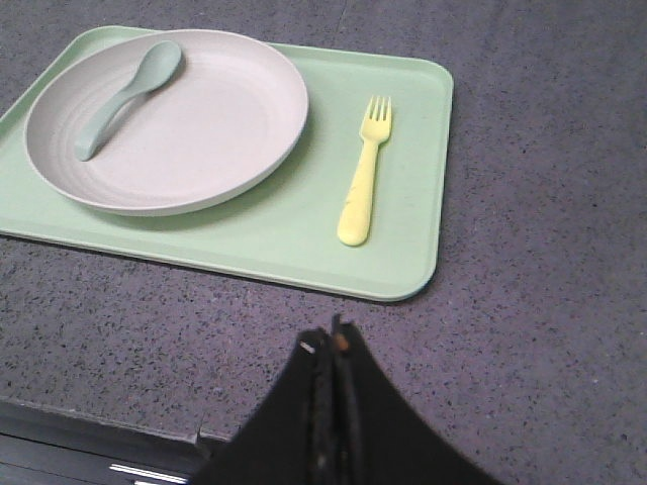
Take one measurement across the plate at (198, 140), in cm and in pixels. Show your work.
Real span ≈ 22.0 cm
Opposite edges: (28, 158), (306, 89)
Span in pixels = √((306 − 28)² + (158 − 89)²) = 286 px
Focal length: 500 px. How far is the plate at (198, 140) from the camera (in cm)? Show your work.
Depth = focal length × real span ÷ span in pixels = 500 × 22.0 ÷ 286 = 38.5 cm
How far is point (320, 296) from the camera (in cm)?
33.1
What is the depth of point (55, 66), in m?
0.481
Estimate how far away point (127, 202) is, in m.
0.375
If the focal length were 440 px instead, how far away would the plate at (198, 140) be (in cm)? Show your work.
Depth = focal length × real span ÷ span in pixels = 440 × 22.0 ÷ 286 = 33.8 cm
